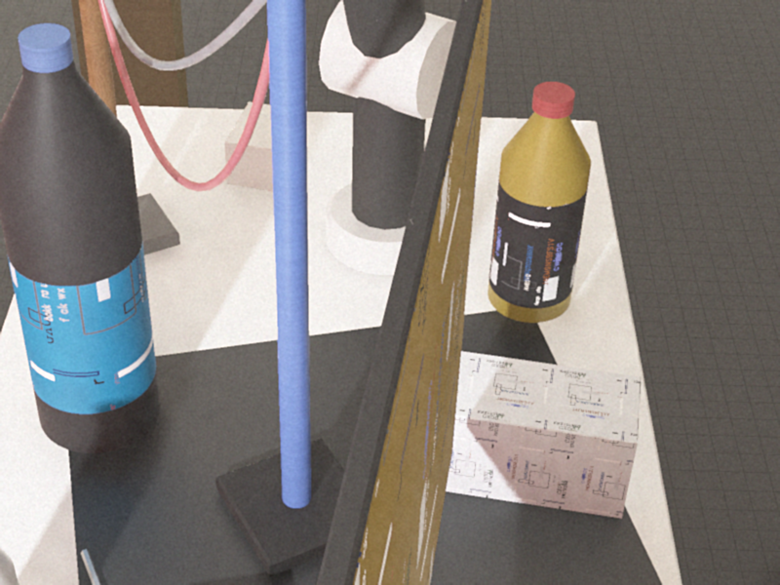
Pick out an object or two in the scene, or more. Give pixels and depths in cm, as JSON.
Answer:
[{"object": "box", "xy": [544, 434], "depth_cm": 90.7}]

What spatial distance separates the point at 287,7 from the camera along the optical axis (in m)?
0.683

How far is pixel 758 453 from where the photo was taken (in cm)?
183.3

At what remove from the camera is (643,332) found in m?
2.013

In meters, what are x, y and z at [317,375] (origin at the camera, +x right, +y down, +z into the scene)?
(-0.055, 0.063, 1.046)

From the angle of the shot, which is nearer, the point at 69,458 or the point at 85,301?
the point at 85,301

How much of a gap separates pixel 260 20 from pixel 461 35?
7.171 ft

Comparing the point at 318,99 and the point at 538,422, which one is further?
the point at 318,99

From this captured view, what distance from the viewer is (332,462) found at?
3.142 feet

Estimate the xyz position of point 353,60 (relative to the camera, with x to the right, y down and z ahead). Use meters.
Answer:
(-0.027, -0.174, 1.033)

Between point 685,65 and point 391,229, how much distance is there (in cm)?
161.7

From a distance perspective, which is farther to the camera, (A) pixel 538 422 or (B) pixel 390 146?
(B) pixel 390 146

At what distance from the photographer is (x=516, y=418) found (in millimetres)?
911

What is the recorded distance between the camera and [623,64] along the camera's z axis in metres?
2.597

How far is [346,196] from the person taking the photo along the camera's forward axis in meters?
1.165

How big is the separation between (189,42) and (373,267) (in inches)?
62.72

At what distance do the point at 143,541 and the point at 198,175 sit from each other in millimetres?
422

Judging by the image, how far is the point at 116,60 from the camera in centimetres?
100.1
